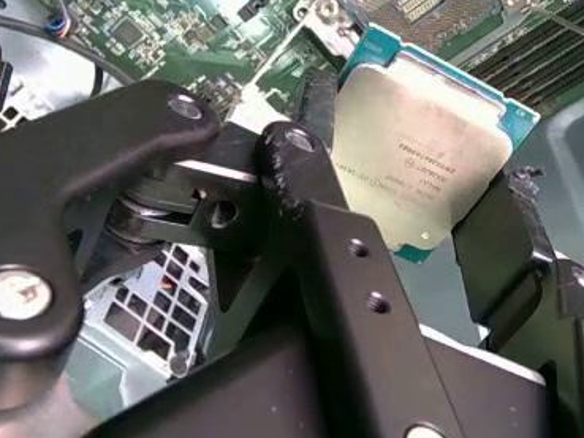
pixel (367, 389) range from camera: 6.5 cm
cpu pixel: (424, 149)
